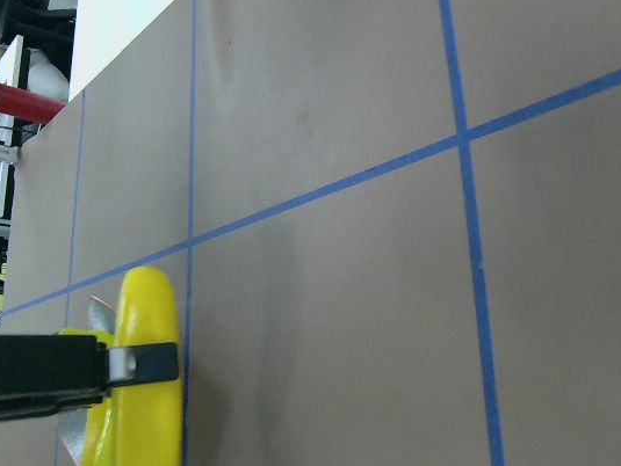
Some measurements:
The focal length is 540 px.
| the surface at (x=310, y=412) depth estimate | 49.7 centimetres |
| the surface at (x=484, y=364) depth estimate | 37.9 centimetres |
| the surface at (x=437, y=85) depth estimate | 44.6 centimetres |
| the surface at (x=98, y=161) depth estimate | 96.7 centimetres |
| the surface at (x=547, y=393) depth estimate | 34.4 centimetres |
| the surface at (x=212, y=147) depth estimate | 69.2 centimetres |
